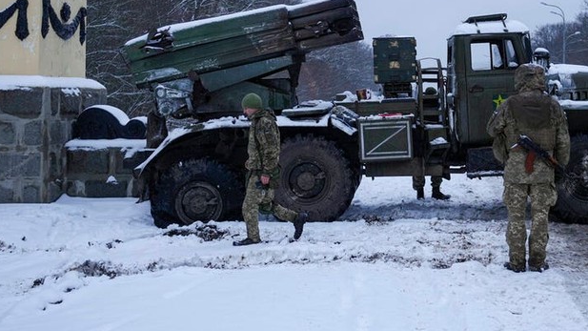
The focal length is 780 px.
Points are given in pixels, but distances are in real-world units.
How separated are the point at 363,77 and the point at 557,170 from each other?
63528 millimetres

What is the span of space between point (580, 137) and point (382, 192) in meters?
4.09

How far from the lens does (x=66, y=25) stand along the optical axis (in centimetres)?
1095

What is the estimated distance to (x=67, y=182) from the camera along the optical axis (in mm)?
10606

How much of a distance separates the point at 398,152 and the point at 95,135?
168 inches

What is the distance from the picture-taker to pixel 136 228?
30.2ft

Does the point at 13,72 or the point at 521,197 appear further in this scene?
the point at 13,72

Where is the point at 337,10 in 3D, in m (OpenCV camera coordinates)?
(0.53, -1.87, 9.46)

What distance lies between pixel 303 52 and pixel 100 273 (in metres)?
4.17

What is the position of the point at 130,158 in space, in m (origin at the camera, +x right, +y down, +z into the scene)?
(-2.04, -0.08, 9.71)

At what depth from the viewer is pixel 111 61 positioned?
26074 millimetres

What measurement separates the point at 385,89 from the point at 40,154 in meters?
4.79

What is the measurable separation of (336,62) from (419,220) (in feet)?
165

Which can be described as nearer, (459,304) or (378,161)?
(459,304)

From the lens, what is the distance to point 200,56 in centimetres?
959

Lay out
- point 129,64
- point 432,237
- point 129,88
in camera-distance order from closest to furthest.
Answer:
point 432,237 → point 129,64 → point 129,88

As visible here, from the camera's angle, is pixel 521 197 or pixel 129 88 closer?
pixel 521 197

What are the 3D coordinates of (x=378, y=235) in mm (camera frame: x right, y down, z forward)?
(901, 739, 8348)

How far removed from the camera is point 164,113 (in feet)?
31.9

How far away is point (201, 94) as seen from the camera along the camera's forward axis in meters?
9.82

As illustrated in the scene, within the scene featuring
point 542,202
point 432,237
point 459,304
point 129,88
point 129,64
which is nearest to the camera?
point 459,304

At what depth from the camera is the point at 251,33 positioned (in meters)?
9.49

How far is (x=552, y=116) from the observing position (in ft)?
21.7
